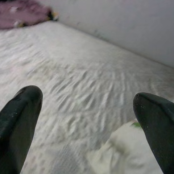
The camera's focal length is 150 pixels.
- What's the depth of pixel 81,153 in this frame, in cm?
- 39.1 cm.
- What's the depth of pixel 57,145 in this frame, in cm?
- 38.6 cm.
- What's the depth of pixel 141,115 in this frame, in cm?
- 9.5 cm.
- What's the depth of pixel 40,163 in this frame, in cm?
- 33.4 cm.
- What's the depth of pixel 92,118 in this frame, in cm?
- 51.0 cm.
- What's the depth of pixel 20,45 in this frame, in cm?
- 77.6 cm.
